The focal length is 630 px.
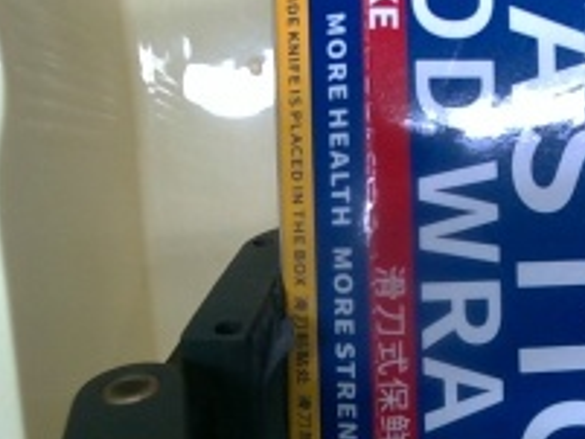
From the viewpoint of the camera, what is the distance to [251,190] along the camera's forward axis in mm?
376

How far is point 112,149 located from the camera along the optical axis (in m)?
0.34

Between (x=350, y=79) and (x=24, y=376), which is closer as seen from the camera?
(x=350, y=79)

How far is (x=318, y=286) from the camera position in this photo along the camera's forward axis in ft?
0.27

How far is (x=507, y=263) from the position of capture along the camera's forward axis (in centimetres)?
8.0

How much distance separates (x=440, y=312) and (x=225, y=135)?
305 millimetres

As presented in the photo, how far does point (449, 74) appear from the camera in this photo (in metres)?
0.08

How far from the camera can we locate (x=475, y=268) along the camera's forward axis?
0.08 metres

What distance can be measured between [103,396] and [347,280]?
0.03 meters

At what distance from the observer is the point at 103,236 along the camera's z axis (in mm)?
318

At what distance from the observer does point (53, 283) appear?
0.26 metres

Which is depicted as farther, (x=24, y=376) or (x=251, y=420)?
(x=24, y=376)

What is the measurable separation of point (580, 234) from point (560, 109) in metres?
0.02

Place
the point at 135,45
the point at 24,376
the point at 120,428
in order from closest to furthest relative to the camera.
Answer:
the point at 120,428 < the point at 24,376 < the point at 135,45

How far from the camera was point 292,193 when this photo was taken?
3.31 inches

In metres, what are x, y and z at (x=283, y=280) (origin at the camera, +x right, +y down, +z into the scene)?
(-0.001, 0.008, 0.084)

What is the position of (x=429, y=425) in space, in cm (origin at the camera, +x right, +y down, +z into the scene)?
(1.8, 2.7, 8.0)

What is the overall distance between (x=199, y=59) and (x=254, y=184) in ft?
0.25

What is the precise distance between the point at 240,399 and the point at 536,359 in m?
0.04

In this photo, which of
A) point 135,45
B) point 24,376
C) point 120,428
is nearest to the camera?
point 120,428

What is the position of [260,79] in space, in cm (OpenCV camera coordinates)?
(-1.7, -8.0, 37.2)

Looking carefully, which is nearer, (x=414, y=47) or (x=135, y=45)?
(x=414, y=47)

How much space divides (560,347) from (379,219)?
0.03 m
